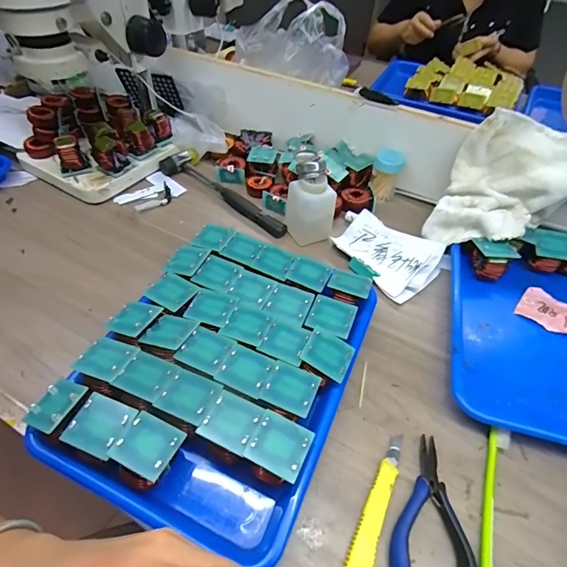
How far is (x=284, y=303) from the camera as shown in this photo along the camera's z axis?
16.52 inches

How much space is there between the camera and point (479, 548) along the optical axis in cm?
30.5

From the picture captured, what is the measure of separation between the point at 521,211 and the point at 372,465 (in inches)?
16.05

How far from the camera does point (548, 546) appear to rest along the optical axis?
311mm

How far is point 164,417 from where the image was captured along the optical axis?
0.320m

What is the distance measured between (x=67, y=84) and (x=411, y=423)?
34.98 inches

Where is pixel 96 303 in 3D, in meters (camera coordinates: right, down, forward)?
(-0.237, 0.025, 0.465)

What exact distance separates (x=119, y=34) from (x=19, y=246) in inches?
14.60

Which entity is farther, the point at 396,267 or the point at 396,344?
the point at 396,267

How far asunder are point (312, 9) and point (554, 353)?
2.262ft

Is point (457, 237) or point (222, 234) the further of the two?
point (457, 237)

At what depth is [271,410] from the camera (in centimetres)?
33.0

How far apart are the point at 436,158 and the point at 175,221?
432 mm

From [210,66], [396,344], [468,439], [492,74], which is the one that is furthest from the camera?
[492,74]

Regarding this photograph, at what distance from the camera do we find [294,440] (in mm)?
310

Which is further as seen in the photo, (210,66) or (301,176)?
(210,66)

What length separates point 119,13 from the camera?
0.577m

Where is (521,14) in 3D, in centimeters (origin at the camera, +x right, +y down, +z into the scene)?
(67.8, -76.7, 109.8)

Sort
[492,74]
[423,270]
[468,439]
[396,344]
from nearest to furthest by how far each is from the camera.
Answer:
1. [468,439]
2. [396,344]
3. [423,270]
4. [492,74]

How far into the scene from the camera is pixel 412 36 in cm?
112.1

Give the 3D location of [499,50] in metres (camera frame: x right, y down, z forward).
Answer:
(0.631, -0.679, 1.121)

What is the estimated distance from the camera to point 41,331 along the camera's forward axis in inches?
16.80

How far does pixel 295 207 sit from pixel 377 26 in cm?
101.3
